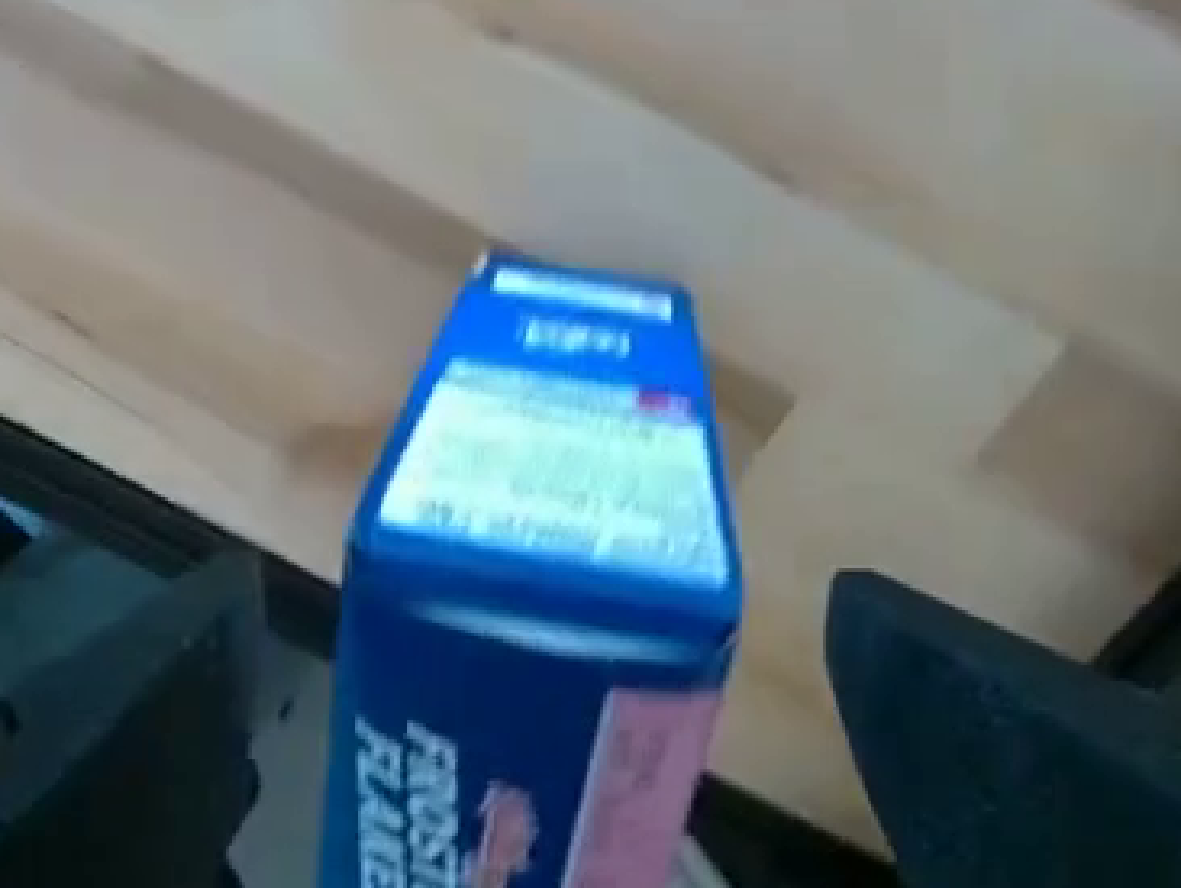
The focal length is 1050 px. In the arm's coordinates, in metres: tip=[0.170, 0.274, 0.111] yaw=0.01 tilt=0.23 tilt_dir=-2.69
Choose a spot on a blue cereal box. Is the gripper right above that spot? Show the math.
Blue cereal box: at (550, 566)
Where the gripper would land: (549, 615)
Gap right in the image ≈ 0.000 m
Gap up in the image ≈ 0.006 m
Image right, in the arm's axes = (cos(yaw), sin(yaw)) = (cos(0.01), sin(0.01)) = (1.000, 0.010)
Image up, in the arm's axes = (-sin(yaw), cos(yaw)) = (-0.010, 1.000)
Move = gap right * image right + gap up * image up = 0.000 * (1.000, 0.010) + 0.006 * (-0.010, 1.000) = (0.000, 0.006) m
Goal = tip + move = (0.170, 0.274) + (0.000, 0.006) = (0.170, 0.280) m
Length of the move = sqrt(0.000^2 + 0.006^2) = 0.006 m
Lined up (within 0.02 m)? 0.006 < 0.02, so yes
